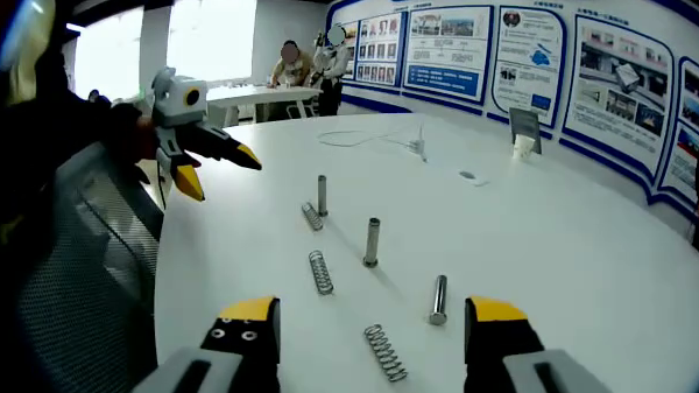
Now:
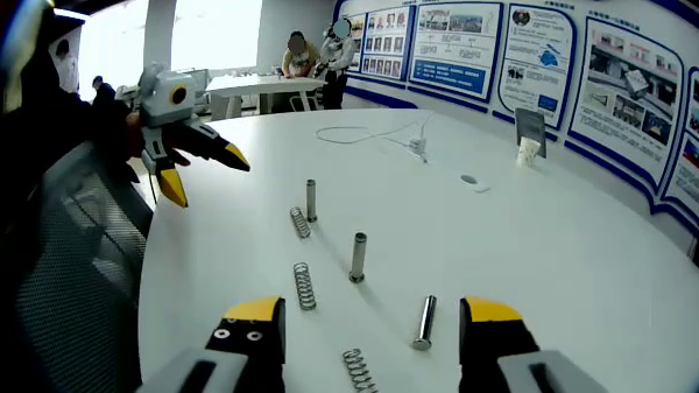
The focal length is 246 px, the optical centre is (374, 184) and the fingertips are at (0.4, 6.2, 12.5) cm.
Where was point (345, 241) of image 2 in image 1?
[356, 232]
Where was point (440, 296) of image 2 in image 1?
[449, 276]
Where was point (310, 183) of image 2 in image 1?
[321, 178]
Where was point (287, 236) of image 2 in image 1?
[300, 229]
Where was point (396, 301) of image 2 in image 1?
[410, 282]
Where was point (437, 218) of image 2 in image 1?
[440, 210]
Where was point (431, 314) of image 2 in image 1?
[443, 291]
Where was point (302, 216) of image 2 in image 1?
[314, 210]
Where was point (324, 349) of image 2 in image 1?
[343, 329]
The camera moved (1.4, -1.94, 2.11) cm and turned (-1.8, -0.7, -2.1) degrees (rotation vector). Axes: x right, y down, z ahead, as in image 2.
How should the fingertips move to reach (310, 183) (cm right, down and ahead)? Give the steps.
Match in image 1: (321, 178)
Lens distortion: small
With the camera's turn undone = (321, 178) rotated by (1.8, 0.7, 2.1) degrees = (324, 168)
Shift in y = 168 - 183 = -15 px
Pixels from centre = 168 - 184 = -16 px
Depth = (focal length * move down - pixels from centre * move ahead) / shift = (246 * (-1.94) - (-16) * 2.11) / (-15) = (-477.24 - (-33.76)) / (-15) = -443.48 / (-15) = 29.6 cm
Right of the camera = (x - centre x) * depth / focal length = (310 - 374) * 29.6 / 246 = -7.7 cm
Down from the camera = (y - centre y) * depth / focal length = (183 - 184) * 29.6 / 246 = -0.1 cm
Offset = (right, down, depth) - fingertips = (-7.7, -0.1, 29.6) - (0.4, 6.2, 12.5) = (-8.1, -6.3, 17.1) cm
Between the fingers? no
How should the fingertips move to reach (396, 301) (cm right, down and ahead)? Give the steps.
Match in image 1: (410, 282)
Lens distortion: too large to triangulate
Depth by eye ≈ 22.5 cm
Right of the camera ≈ 2.2 cm
Down from the camera ≈ 11.6 cm
Offset = (right, down, depth) - fingertips = (2.2, 11.6, 22.5) - (0.4, 6.2, 12.5) = (1.8, 5.4, 10.0) cm
Between the fingers? no
